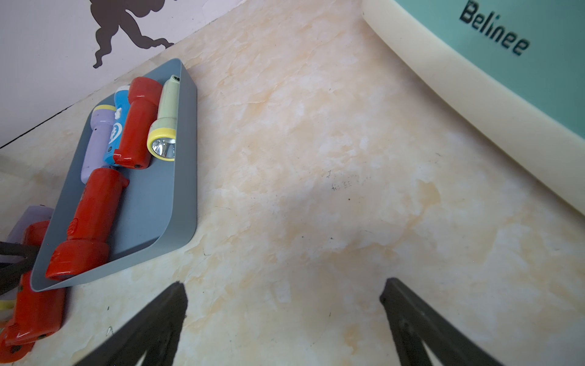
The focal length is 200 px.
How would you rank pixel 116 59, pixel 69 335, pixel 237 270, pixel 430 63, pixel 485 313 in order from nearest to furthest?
pixel 485 313 → pixel 430 63 → pixel 237 270 → pixel 69 335 → pixel 116 59

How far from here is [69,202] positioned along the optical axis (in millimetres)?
274

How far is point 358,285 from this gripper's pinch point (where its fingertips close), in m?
0.084

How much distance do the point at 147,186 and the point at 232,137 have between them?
0.134 metres

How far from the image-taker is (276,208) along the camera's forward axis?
203mm

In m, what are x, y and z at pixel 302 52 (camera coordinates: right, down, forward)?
(0.022, -0.160, 0.281)

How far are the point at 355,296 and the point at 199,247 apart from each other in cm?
15.7

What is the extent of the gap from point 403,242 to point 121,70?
65.1 cm

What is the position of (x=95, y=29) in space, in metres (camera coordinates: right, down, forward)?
(-0.399, -0.290, 0.426)

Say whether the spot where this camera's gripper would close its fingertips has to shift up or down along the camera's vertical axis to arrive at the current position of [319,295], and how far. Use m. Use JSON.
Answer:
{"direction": "down", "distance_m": 0.035}

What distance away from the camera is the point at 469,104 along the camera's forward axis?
14.5 cm

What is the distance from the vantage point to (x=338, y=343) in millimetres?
145

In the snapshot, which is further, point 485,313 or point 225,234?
point 225,234

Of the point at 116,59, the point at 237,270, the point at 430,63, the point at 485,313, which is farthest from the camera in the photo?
the point at 116,59

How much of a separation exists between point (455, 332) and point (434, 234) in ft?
0.326

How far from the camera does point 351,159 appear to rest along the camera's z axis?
19.6 cm

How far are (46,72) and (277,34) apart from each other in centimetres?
55.1

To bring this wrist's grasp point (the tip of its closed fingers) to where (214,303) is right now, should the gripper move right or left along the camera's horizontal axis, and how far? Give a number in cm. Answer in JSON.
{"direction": "left", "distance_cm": 6.6}

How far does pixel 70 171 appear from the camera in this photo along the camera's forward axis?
0.290 metres

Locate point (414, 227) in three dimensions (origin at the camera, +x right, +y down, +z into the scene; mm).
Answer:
(98, 35, 157)

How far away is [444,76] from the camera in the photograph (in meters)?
0.153

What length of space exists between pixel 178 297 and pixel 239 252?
11.2 centimetres

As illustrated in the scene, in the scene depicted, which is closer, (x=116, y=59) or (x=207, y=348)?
(x=207, y=348)

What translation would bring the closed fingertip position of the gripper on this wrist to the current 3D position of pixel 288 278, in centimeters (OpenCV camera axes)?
(0.1, 2.9, 7.8)

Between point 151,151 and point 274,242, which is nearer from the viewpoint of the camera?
point 274,242

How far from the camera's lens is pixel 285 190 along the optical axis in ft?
0.681

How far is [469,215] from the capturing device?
14.8 cm
